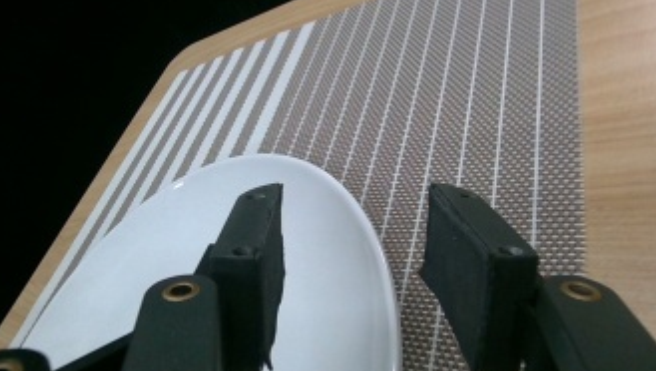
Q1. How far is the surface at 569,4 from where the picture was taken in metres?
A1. About 0.178 m.

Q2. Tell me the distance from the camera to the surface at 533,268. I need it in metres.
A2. Approximately 0.069 m.

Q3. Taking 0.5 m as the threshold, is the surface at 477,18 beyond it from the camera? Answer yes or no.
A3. no

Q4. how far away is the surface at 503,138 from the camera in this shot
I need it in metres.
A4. It's roughly 0.156 m from the lens.

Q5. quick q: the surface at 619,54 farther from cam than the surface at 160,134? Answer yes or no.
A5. no

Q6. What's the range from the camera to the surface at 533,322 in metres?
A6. It's about 0.068 m away.

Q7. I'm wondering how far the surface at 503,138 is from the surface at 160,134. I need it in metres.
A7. About 0.249 m.

